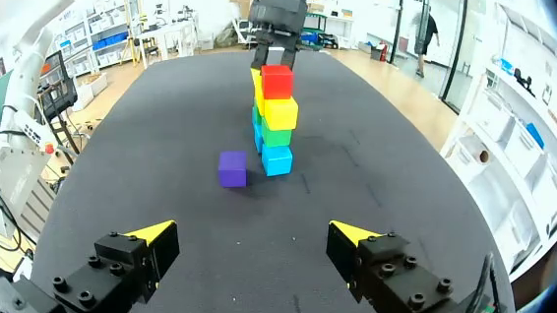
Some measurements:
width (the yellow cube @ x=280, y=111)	36 mm
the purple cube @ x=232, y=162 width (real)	30 mm
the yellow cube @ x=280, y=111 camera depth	216 mm
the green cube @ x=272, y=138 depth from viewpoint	240 mm
